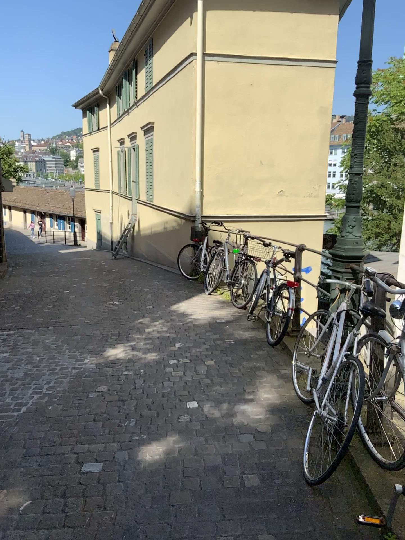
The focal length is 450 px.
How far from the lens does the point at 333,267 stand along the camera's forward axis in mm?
3186

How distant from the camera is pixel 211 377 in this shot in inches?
146

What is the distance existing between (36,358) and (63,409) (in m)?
1.27

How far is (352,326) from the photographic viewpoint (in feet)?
8.96

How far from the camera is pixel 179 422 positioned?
2.95 m

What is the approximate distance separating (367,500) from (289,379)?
1.56 m

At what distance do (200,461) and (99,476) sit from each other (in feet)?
1.78

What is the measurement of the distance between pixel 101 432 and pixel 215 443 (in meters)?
0.73

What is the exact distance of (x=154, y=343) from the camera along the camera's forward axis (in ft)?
15.4

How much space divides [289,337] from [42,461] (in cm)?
290

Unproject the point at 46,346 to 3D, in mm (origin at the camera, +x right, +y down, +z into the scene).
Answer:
(-1620, 800, 4668)

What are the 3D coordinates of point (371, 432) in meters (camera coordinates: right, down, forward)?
(0.97, 0.94, 2.60)

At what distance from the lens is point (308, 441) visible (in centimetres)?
246

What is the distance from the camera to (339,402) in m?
2.36

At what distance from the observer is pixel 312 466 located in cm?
235

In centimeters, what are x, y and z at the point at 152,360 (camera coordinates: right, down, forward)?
(-47, 85, 416)

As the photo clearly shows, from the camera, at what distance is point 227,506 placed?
212 centimetres
